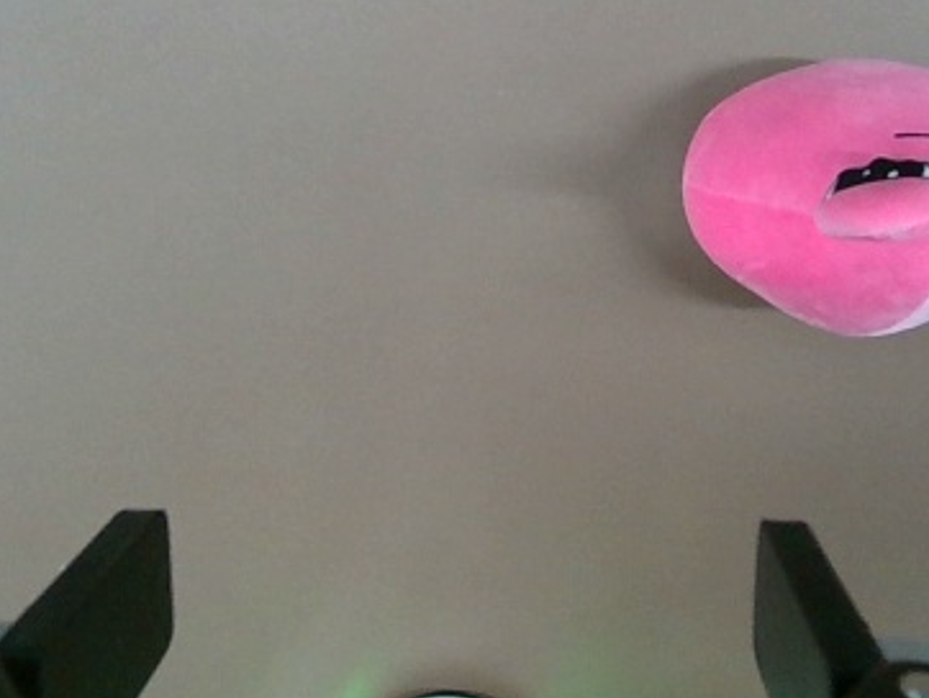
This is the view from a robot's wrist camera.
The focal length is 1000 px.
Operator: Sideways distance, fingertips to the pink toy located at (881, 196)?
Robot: right by 16.1 centimetres
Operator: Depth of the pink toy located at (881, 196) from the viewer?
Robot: about 42.3 centimetres
